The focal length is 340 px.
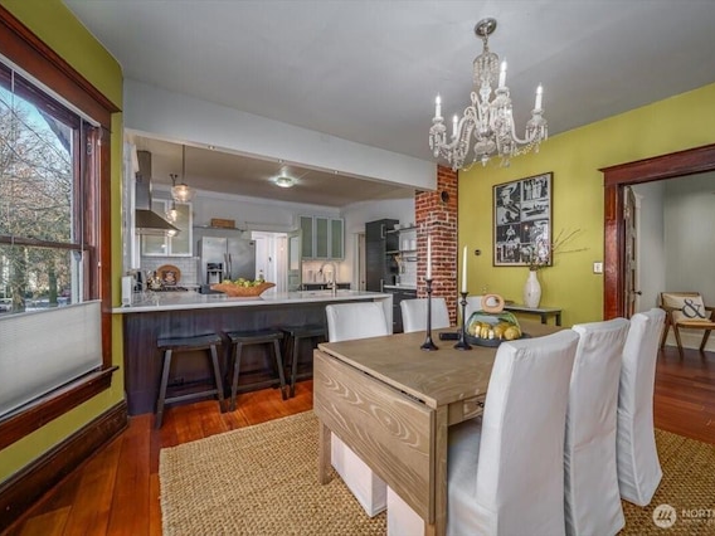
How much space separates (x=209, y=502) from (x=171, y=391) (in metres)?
1.47

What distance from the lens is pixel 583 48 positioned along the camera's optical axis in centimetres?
210

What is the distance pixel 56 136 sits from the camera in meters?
1.98

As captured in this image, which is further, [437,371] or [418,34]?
[418,34]

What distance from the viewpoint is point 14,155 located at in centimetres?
169

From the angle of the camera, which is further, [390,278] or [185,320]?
[390,278]

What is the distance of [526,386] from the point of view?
3.16 feet

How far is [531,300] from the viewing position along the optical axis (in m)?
3.52

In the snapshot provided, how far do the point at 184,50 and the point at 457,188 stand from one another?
3.52 m

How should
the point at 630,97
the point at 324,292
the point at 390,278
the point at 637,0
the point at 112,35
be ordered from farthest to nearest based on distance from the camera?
the point at 390,278 → the point at 324,292 → the point at 630,97 → the point at 112,35 → the point at 637,0

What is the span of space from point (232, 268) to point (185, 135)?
11.4 feet

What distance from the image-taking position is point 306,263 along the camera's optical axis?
7.21 meters

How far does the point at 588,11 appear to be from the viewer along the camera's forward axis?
5.88 feet

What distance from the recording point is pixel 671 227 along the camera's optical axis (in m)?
4.61

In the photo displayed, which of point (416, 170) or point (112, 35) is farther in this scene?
point (416, 170)

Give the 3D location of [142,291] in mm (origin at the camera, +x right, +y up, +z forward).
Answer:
(-2518, -274, 4047)

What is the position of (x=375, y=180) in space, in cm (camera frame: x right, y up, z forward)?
(23, 107, 410)

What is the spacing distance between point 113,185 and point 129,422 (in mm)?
1707

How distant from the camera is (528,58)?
7.29 ft

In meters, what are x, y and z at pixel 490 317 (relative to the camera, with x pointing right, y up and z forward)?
(0.74, -0.28, 1.85)

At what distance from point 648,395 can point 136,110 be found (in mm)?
3830

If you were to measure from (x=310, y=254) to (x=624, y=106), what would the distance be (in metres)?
5.29

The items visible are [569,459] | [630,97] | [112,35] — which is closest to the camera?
[569,459]
